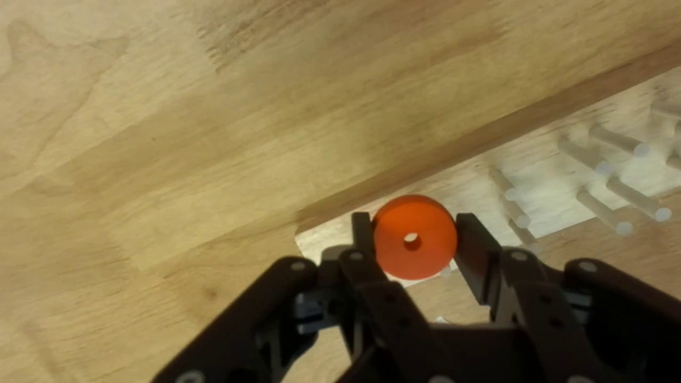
Camera-to-flat rectangular light-wood board at (468, 186) range in mm? A rough figure will do.
Answer:
194 millimetres.
How much distance separates the camera from the surface at (229, 138) in mm? A rough figure will do.
Answer:
208 millimetres.
Is the camera closer to the surface at (547, 294) than to the surface at (230, 291)? (yes/no)
Answer:
Yes.
